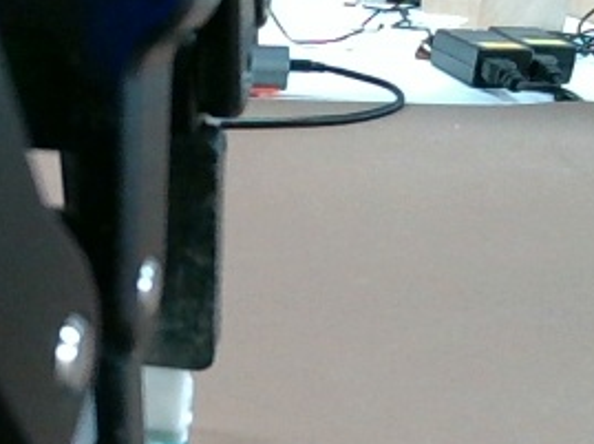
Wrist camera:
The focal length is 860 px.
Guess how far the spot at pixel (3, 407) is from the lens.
That's 69 mm.

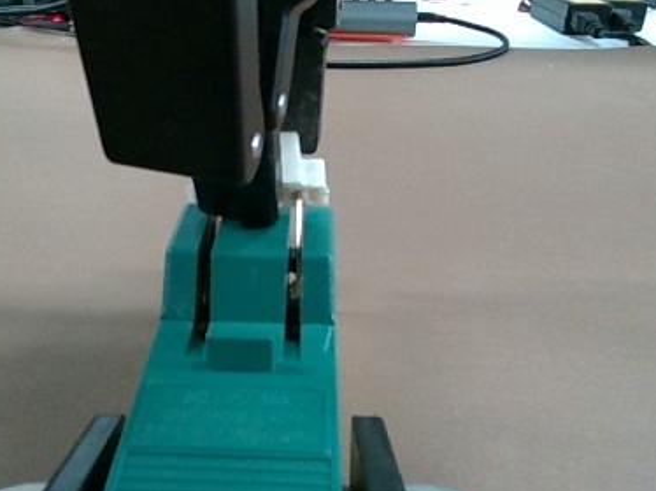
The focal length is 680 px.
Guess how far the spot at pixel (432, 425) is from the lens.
That's 183 mm.

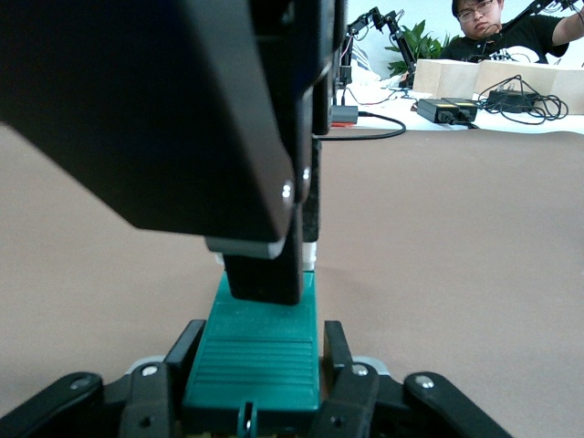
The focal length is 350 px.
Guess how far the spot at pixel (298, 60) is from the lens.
That's 85 mm.

